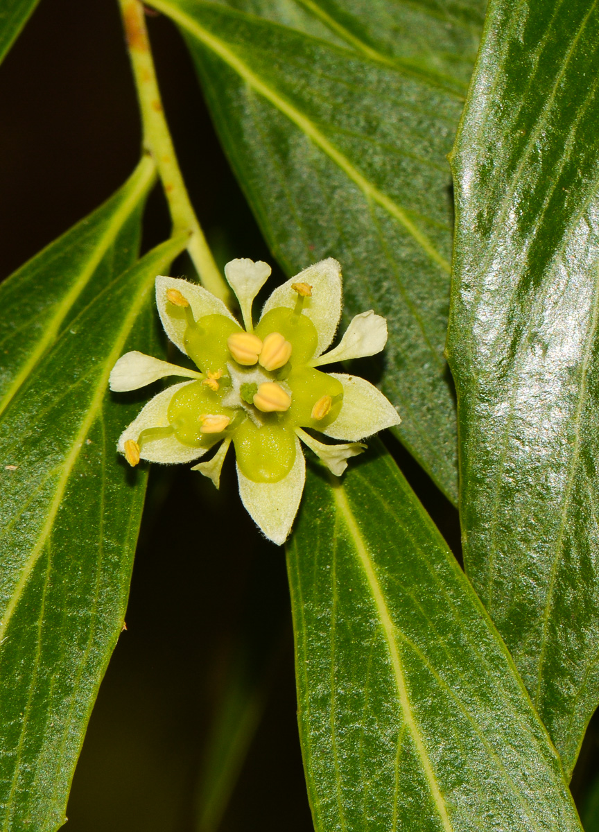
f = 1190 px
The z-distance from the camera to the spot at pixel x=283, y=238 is 2.2 in.
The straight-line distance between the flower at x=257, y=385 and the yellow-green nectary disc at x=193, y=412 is 0.1 in.
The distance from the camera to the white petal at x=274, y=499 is 1.9 in.
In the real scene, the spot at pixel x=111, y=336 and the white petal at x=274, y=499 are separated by 0.4 in, point to point.
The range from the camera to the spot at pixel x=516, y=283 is 1.8 in.
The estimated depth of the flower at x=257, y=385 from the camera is 1.9 in.
